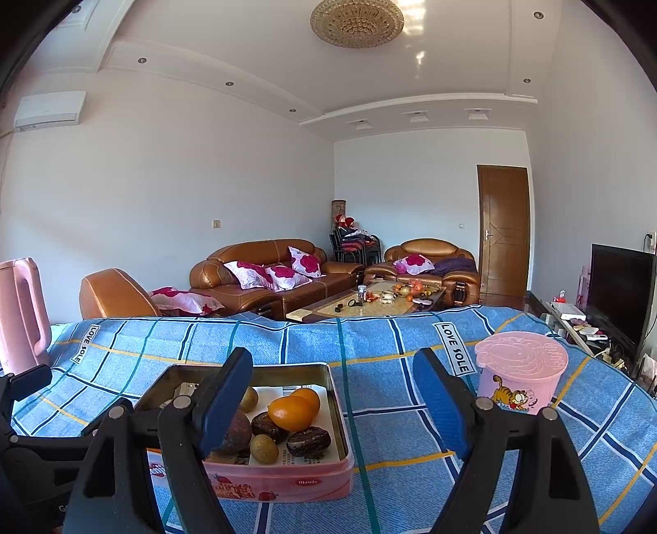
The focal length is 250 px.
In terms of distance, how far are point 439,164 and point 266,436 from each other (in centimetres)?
435.9

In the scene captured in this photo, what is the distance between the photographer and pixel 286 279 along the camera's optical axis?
2474 millimetres

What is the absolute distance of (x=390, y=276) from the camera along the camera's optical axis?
3210 millimetres

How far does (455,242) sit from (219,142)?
3634 millimetres

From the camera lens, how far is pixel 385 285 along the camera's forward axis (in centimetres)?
222.5

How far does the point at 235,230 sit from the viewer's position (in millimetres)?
2761

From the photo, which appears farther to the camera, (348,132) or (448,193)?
(348,132)

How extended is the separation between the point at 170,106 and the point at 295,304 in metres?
2.49

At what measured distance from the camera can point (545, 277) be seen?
261.4 cm

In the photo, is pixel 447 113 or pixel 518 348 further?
pixel 447 113

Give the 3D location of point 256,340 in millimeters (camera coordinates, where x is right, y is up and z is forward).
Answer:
(-102, -79, 329)

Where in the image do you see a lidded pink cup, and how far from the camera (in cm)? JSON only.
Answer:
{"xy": [520, 374], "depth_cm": 15.9}

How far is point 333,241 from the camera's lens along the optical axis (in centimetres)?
405.9

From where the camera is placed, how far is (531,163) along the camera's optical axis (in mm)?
2740

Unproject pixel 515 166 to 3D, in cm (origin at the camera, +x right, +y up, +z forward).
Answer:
(295.5, 186.2, 294.2)

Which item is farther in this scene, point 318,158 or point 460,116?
point 318,158

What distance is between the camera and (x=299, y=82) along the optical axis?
2.39 meters

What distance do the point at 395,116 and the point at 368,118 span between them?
0.43 m

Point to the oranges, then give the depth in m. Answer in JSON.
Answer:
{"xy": [292, 412], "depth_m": 0.198}
